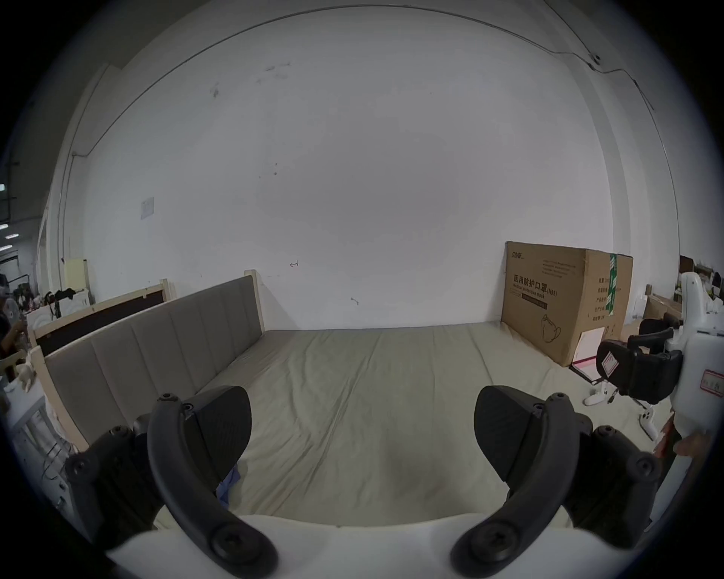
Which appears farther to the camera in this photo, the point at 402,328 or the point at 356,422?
the point at 402,328

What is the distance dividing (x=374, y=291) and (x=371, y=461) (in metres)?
0.869

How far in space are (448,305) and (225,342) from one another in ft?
3.860

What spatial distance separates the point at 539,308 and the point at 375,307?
2.867 feet

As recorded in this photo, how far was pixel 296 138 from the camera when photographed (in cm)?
100.2

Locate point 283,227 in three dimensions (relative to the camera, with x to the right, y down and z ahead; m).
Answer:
(-0.440, -0.356, 1.119)

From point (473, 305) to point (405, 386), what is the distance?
2.441 ft

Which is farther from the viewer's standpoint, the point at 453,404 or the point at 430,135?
the point at 430,135

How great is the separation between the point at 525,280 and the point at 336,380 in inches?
41.33

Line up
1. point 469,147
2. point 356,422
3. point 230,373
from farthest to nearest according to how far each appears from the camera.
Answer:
point 469,147, point 230,373, point 356,422

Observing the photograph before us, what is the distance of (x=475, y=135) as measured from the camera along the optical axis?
933 mm

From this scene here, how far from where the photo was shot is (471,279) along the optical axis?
113.3 cm

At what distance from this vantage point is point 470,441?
408 mm

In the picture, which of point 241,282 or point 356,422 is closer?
point 356,422

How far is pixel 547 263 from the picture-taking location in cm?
74.0

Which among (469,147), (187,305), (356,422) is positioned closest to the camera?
(356,422)

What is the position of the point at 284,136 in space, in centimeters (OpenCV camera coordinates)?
(-46.1, -91.1, 100.0)

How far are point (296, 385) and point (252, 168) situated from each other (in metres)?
1.212

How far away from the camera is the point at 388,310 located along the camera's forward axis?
1189mm

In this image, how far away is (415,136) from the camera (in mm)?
969

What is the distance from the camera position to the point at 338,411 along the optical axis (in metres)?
0.574

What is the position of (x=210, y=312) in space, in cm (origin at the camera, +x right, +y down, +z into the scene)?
(-63.9, 9.2, 75.5)

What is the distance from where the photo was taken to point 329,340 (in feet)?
3.506
